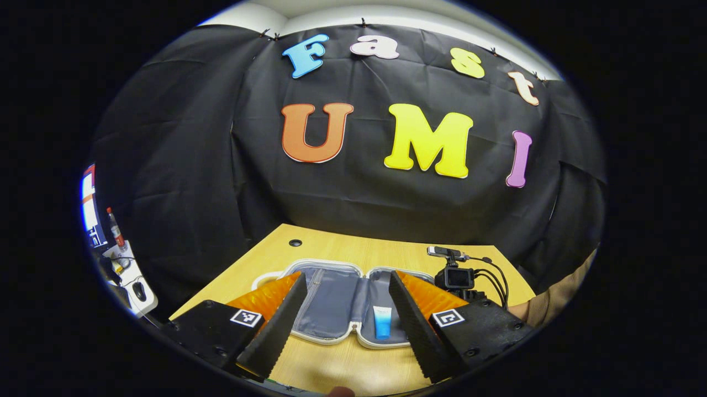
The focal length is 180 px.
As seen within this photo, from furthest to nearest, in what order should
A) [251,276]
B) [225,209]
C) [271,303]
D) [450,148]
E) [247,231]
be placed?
[247,231], [225,209], [450,148], [251,276], [271,303]

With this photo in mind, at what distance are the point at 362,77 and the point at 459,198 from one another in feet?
2.209

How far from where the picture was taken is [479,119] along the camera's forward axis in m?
0.486

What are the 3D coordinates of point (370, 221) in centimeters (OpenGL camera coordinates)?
(7.4, -9.7, -70.4)

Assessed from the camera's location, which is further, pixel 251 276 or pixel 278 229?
pixel 278 229

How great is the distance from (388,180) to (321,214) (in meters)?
0.320

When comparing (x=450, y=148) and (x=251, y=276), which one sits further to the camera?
(x=450, y=148)

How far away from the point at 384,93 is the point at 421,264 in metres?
0.735

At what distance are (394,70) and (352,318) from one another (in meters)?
0.905

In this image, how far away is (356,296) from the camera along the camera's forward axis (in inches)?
13.53

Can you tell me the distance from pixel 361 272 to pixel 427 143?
0.527 metres

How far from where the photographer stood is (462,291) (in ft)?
0.633

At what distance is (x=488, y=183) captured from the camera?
55.2 centimetres

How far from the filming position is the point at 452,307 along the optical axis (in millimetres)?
76

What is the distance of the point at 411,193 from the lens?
0.626 metres

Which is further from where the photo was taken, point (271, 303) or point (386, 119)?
point (386, 119)

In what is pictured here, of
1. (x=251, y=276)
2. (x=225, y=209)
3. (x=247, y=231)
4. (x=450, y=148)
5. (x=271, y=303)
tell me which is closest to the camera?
(x=271, y=303)

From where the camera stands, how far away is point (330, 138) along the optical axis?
0.626 metres

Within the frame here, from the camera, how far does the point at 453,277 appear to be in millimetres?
216

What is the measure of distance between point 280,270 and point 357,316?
0.938 feet

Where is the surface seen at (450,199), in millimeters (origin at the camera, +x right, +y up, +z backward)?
(379, 5, -601)

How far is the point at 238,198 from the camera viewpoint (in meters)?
0.694

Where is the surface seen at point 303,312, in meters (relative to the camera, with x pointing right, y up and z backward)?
(-0.106, -0.275, -0.293)
